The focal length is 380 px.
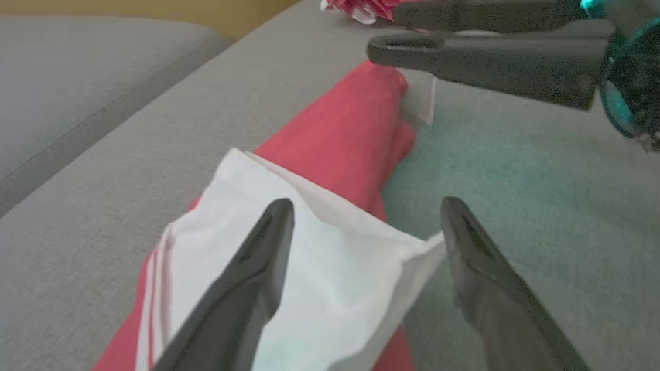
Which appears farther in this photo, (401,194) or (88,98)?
(88,98)

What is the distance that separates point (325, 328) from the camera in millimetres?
130

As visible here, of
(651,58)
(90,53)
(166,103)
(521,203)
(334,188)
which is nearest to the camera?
(651,58)

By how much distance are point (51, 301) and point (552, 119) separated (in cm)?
33.1

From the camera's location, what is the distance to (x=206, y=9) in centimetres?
68.1

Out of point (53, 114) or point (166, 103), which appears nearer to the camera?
point (166, 103)

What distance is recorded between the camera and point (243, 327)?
2.79 inches

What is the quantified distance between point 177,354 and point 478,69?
0.115 metres

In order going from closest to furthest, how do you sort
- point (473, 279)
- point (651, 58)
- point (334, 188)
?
point (473, 279) → point (651, 58) → point (334, 188)

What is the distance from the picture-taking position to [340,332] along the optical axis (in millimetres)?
127

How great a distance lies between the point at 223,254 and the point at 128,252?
0.336ft

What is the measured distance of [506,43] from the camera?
0.115 meters

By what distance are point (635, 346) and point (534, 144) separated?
5.20 inches

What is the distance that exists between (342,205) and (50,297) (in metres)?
0.178

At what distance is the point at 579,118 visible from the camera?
0.832ft

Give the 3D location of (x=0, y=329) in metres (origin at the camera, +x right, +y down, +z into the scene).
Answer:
(-0.175, 0.077, 0.210)

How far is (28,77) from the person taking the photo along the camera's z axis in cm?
53.3

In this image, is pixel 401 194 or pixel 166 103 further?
pixel 166 103

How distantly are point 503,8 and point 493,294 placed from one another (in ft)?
0.446

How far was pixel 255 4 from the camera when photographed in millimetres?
649

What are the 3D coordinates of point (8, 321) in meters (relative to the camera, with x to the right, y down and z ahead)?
(-0.173, 0.074, 0.213)

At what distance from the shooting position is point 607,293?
169 mm

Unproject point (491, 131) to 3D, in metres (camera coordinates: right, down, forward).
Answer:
(0.112, -0.037, 0.252)
